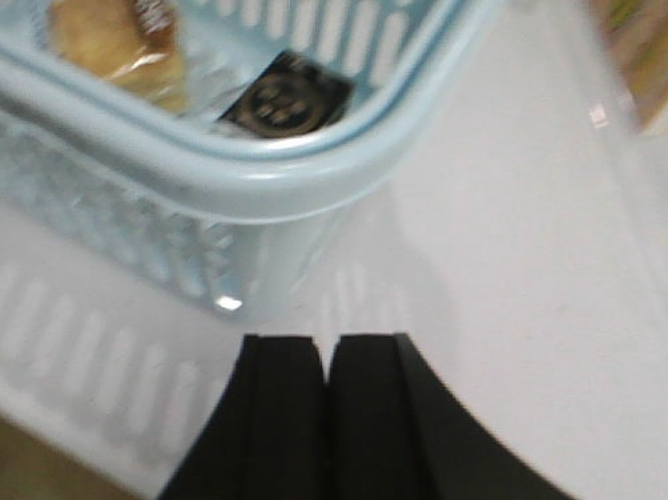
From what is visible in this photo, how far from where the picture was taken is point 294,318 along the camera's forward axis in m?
0.358

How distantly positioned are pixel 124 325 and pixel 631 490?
0.267m

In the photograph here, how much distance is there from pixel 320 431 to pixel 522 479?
2.6cm

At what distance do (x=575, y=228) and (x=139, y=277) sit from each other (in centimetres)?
26.0

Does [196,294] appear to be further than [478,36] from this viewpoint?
Yes

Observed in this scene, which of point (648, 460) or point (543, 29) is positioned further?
point (543, 29)

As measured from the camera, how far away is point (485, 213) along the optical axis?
405 millimetres

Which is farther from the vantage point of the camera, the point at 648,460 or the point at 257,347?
the point at 648,460

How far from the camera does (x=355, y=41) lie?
394 mm

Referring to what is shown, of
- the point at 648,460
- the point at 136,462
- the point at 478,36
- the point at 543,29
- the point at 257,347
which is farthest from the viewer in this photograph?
the point at 543,29

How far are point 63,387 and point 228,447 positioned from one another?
10.83 inches

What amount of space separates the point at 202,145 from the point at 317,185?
33 millimetres

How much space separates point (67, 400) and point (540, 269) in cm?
26.7

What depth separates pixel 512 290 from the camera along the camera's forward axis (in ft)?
1.250

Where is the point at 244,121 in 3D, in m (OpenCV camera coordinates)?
(-0.053, -0.075, 0.380)

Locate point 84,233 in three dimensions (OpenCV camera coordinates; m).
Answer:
(-0.131, -0.009, 0.343)

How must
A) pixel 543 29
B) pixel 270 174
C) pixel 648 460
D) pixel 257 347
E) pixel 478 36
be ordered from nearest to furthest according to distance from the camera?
pixel 257 347 → pixel 270 174 → pixel 478 36 → pixel 648 460 → pixel 543 29

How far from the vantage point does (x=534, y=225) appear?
404 millimetres

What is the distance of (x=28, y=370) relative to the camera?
32.8cm

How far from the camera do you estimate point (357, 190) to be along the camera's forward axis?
192mm

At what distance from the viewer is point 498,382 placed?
354 mm

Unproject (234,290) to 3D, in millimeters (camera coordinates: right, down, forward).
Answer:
(-46, 19, 305)

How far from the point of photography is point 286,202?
18.2 cm
